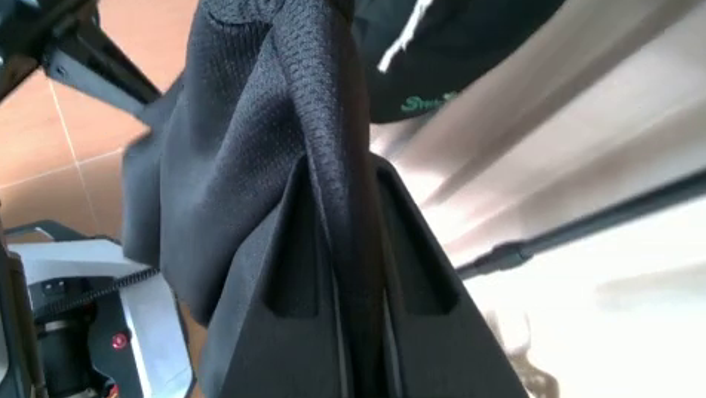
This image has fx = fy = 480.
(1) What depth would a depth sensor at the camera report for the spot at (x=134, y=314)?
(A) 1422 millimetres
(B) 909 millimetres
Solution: (B) 909 millimetres
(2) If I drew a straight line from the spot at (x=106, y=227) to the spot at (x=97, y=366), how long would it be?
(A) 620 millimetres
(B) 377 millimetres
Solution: (B) 377 millimetres
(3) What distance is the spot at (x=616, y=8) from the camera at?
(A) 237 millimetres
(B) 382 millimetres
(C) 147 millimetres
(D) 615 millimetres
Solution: (D) 615 millimetres
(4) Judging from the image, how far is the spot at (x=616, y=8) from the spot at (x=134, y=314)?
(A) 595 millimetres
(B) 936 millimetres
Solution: (B) 936 millimetres
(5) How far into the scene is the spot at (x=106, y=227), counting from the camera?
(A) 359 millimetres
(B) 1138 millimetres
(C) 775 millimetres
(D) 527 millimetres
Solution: (B) 1138 millimetres
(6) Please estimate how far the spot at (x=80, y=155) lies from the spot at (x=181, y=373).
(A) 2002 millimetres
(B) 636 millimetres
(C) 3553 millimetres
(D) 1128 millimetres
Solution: (B) 636 millimetres
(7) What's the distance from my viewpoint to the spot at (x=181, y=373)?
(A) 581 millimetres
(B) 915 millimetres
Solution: (B) 915 millimetres
